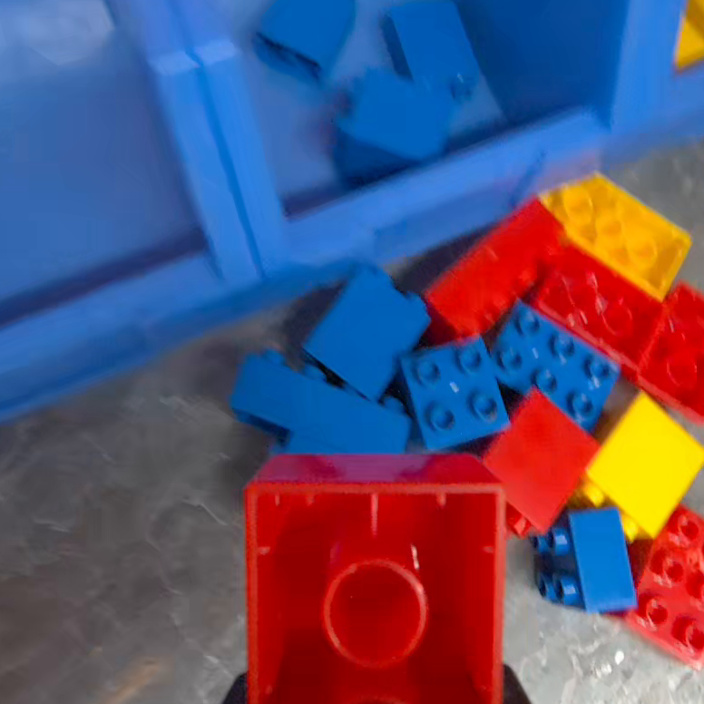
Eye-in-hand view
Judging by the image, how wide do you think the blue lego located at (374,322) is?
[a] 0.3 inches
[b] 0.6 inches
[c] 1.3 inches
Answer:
c
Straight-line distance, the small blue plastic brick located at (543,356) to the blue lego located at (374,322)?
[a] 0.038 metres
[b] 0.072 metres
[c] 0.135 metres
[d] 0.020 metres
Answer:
b
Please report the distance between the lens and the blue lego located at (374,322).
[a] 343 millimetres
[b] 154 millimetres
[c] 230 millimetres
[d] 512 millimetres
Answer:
c
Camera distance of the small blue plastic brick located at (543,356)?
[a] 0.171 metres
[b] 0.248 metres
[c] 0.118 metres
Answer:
b
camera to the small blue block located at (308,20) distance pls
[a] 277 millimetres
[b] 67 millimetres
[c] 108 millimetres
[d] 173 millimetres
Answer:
a
